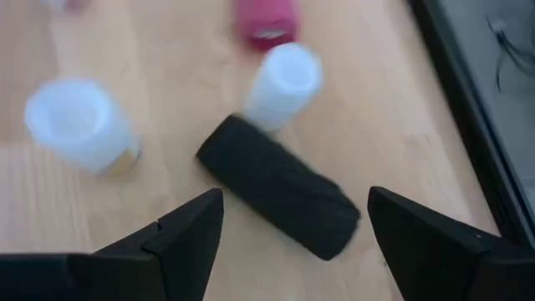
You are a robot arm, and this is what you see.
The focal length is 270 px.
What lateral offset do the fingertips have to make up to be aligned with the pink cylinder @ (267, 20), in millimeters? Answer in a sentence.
The lateral move that lines the hand up with the pink cylinder @ (267, 20) is 11 mm left.
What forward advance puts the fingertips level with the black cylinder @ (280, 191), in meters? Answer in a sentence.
For the fingertips to be even with the black cylinder @ (280, 191), the arm must advance 0.043 m.
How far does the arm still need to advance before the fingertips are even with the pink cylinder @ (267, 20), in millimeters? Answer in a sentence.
Counting only the direction the gripper points, the pink cylinder @ (267, 20) is ahead of the jaw tips by 96 mm.
